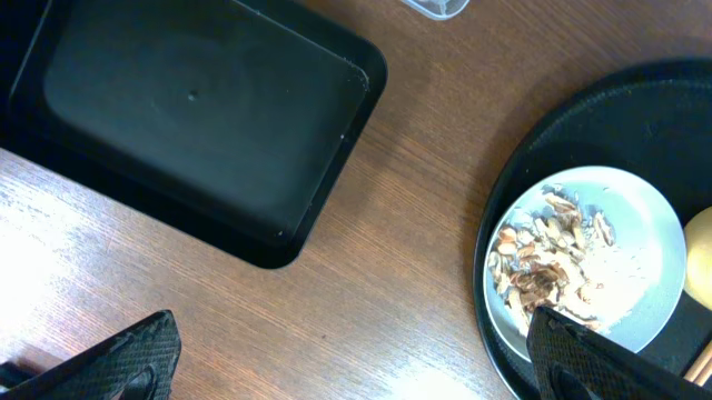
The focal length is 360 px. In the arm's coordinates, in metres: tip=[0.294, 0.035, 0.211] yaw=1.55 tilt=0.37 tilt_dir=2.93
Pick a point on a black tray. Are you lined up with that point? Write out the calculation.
Black tray: at (631, 126)
Going straight down, the gripper lands at: (337, 215)
Gap right in the picture ~ 0.266 m
Gap up in the picture ~ 0.084 m
Picture right, in the arm's axes = (cos(yaw), sin(yaw)) = (cos(1.55), sin(1.55)) = (0.021, 1.000)
Picture up, in the arm's axes = (-sin(yaw), cos(yaw)) = (-1.000, 0.021)
Move = gap right * picture right + gap up * picture up = 0.266 * (0.021, 1.000) + 0.084 * (-1.000, 0.021) = (-0.078, 0.268) m
New position = tip + move = (0.294, 0.035) + (-0.078, 0.268) = (0.216, 0.303) m
Distance to move = sqrt((-0.078)**2 + 0.268**2) = 0.279 m
Lined up (within 0.02 m)? 0.279 >= 0.02, so no
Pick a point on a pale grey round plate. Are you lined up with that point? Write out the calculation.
Pale grey round plate: at (609, 189)
Going straight down, the gripper lands at: (337, 215)
Gap right in the picture ~ 0.244 m
Gap up in the picture ~ 0.026 m
Picture right, in the arm's axes = (cos(yaw), sin(yaw)) = (cos(1.55), sin(1.55)) = (0.021, 1.000)
Picture up, in the arm's axes = (-sin(yaw), cos(yaw)) = (-1.000, 0.021)
Move = gap right * picture right + gap up * picture up = 0.244 * (0.021, 1.000) + 0.026 * (-1.000, 0.021) = (-0.021, 0.245) m
New position = tip + move = (0.294, 0.035) + (-0.021, 0.245) = (0.273, 0.280) m
Distance to move = sqrt((-0.021)**2 + 0.245**2) = 0.246 m
Lined up (within 0.02 m)? 0.246 >= 0.02, so no
